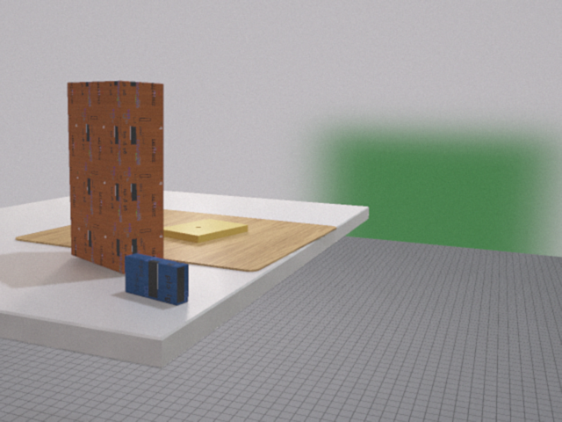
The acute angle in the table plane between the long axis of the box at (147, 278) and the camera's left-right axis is 34 deg.
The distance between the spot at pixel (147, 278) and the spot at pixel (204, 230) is 29.2 centimetres.
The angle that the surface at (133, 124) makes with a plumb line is 0 deg.
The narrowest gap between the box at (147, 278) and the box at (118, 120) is 5.3 centimetres.
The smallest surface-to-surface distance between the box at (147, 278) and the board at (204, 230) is 22.5 centimetres.
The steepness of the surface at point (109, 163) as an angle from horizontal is 90 deg.
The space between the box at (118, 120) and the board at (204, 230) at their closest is 10.6 centimetres.
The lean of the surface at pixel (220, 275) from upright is 90 deg.
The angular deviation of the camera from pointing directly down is 81 deg.
